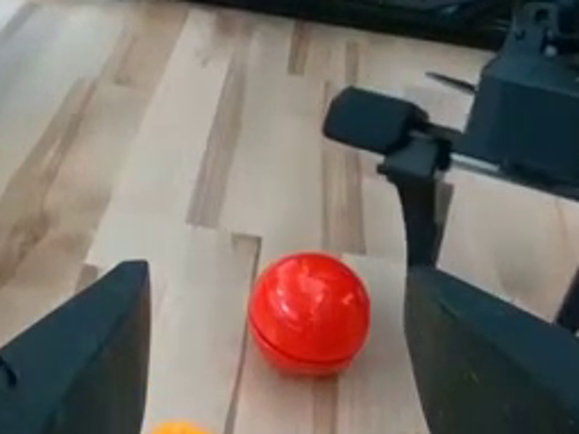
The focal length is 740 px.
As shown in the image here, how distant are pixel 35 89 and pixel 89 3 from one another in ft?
0.459

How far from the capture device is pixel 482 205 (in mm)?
462

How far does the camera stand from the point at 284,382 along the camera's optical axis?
336 millimetres

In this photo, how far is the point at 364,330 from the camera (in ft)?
1.093

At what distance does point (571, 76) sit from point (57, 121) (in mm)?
303

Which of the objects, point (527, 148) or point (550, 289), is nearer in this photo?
point (527, 148)

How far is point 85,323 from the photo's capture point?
0.083 metres

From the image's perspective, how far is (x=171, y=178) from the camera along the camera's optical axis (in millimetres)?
432

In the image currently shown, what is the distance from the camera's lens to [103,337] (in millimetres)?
79

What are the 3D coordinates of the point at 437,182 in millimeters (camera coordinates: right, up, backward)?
(65, 16, -338)

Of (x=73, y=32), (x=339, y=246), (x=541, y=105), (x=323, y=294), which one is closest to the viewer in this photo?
(x=541, y=105)

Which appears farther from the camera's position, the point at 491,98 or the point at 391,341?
the point at 391,341

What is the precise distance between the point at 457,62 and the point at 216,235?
0.300 metres

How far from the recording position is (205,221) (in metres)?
0.407

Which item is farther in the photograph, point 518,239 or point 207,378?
point 518,239

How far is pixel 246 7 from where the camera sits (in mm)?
618

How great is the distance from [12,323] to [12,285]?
0.024 m

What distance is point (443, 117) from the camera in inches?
21.07

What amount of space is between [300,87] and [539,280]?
214 millimetres

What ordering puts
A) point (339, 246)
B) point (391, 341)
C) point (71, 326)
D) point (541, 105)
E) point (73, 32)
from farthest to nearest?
point (73, 32), point (339, 246), point (391, 341), point (541, 105), point (71, 326)

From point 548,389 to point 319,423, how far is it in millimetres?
261

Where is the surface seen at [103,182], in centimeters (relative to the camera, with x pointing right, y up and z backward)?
(-10.8, 2.0, -41.7)

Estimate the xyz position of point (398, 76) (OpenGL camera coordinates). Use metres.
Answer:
(0.082, 0.108, -0.569)
